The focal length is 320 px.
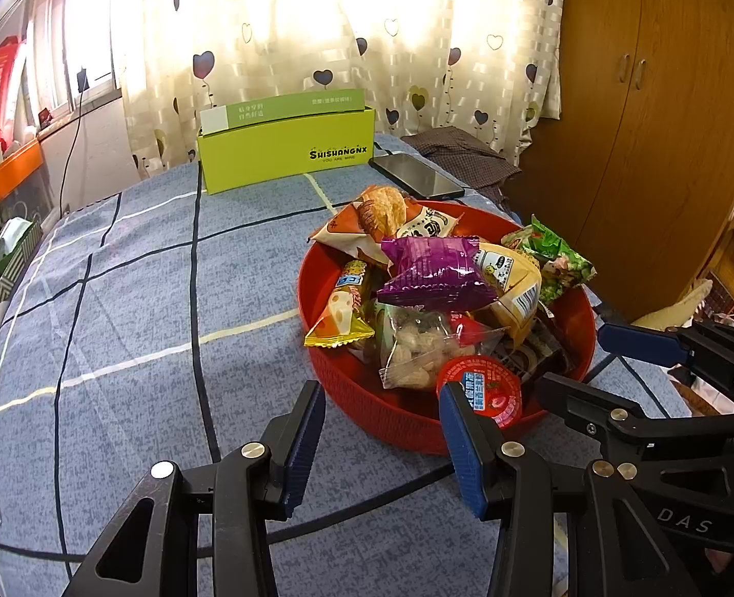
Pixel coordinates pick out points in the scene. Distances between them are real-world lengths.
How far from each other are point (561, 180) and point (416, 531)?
41.72 inches

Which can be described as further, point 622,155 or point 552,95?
point 552,95

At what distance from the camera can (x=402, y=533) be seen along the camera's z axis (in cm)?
13.8

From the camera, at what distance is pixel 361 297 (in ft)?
0.61

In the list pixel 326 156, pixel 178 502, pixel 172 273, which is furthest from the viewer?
pixel 326 156

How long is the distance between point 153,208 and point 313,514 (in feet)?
1.52

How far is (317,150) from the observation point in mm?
439

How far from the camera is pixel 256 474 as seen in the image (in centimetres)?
7.0

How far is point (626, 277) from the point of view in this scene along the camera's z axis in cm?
70.4

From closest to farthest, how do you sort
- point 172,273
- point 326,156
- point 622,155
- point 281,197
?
point 172,273 < point 281,197 < point 326,156 < point 622,155

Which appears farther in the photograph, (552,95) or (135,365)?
(552,95)

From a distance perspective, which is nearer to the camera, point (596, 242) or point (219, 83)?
point (219, 83)

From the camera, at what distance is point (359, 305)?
17.6cm

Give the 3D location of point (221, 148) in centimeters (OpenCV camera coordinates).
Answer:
(-20.5, -21.1, 37.4)

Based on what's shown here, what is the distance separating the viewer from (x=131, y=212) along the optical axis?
0.39 meters

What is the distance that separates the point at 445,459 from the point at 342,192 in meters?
0.35

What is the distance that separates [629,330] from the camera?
12.9cm

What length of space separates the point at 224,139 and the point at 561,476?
47.6 cm

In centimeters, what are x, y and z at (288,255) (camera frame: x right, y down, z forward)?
(-7.7, -4.2, 30.3)

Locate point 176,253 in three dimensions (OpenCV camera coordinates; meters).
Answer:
(-0.215, -0.052, 0.307)

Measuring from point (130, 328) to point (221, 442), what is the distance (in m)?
0.15

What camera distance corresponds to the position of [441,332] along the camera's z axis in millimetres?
169

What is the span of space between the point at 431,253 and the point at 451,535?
158 mm
